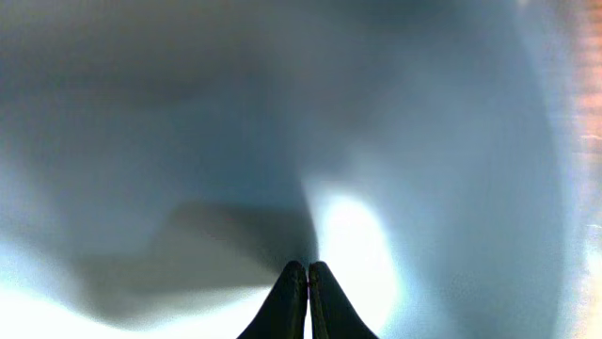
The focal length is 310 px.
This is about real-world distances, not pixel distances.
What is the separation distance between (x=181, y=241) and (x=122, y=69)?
0.161 ft

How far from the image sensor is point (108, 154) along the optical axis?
79mm

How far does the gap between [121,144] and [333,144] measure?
5.8cm

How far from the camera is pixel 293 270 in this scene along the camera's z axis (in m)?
0.085

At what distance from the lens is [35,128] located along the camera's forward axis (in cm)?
7.3

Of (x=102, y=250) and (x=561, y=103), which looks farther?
(x=561, y=103)

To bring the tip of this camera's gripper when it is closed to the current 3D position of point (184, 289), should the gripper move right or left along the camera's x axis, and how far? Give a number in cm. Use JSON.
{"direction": "left", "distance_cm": 3.6}

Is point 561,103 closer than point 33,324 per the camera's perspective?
No

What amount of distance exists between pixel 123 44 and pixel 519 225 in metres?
0.147

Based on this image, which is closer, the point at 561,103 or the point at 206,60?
the point at 206,60

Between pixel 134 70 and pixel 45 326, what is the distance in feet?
0.252

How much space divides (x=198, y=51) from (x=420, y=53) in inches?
2.50

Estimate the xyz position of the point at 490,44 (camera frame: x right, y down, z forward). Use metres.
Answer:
(0.059, -0.039, 0.095)

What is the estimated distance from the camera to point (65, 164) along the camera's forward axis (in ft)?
0.253

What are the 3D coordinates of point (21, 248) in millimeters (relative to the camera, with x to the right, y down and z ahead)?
(-74, 20, 79)

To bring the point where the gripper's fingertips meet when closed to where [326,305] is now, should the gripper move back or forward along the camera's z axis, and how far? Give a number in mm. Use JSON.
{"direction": "back", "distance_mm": 29}

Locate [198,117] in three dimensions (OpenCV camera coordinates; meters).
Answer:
(-0.028, -0.014, 0.082)

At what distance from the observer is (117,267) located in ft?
0.287

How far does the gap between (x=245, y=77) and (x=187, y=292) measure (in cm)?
6.7

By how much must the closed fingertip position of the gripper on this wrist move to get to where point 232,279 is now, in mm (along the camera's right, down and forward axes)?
(-22, 1, 2)

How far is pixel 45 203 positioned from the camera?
78 millimetres

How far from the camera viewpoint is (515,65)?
0.326 ft

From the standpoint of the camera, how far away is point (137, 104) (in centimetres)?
7.8

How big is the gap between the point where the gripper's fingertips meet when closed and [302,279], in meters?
0.013

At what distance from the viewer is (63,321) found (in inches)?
3.44
